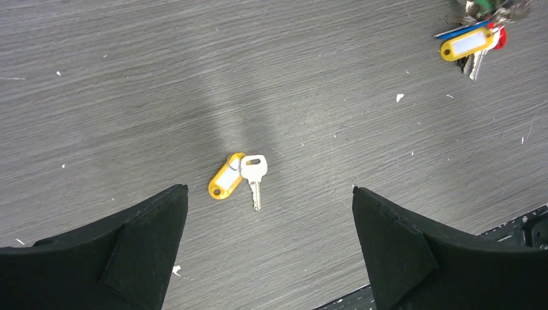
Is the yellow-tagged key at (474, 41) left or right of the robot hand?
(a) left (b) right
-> (b) right
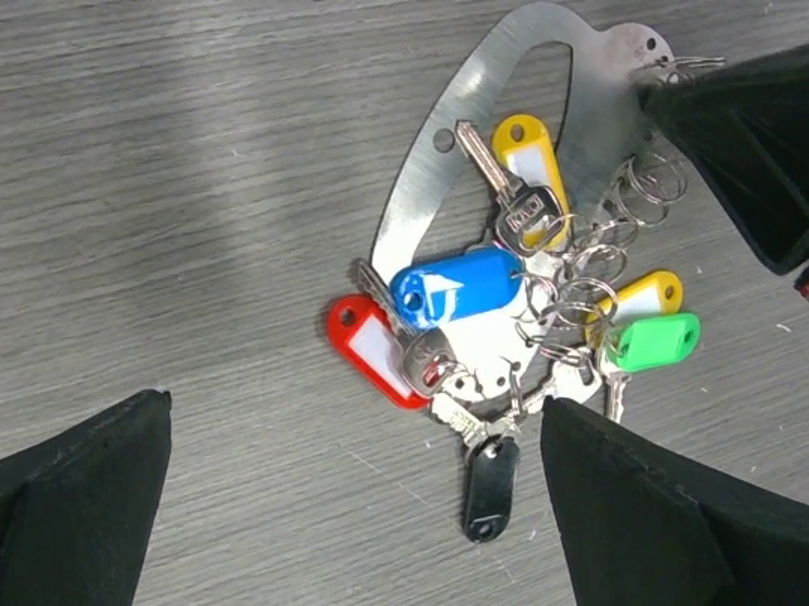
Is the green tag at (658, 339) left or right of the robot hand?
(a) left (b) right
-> (b) right
